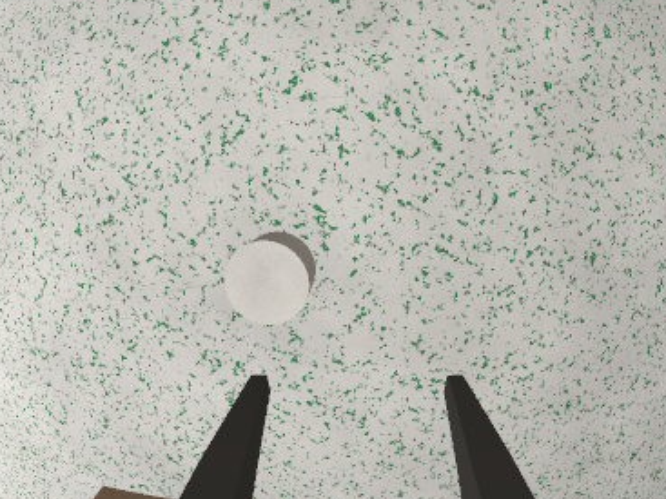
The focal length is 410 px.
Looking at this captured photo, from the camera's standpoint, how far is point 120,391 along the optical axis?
18.3 centimetres

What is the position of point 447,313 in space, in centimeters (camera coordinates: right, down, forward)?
(4.8, 2.7, 16.6)

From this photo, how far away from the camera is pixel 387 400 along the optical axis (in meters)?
0.17

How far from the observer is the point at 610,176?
15.2 centimetres

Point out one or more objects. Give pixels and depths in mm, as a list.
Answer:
- cap (271, 278): 142 mm

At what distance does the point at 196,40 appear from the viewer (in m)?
0.15

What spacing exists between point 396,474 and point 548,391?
0.09m

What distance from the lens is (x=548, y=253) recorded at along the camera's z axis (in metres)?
0.16

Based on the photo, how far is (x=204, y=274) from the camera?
0.555 feet

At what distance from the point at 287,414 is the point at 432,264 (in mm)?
95

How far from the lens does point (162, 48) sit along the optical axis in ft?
0.50

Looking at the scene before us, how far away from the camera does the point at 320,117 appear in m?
0.16

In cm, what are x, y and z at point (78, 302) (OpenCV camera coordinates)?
(-12.7, 2.7, 17.6)
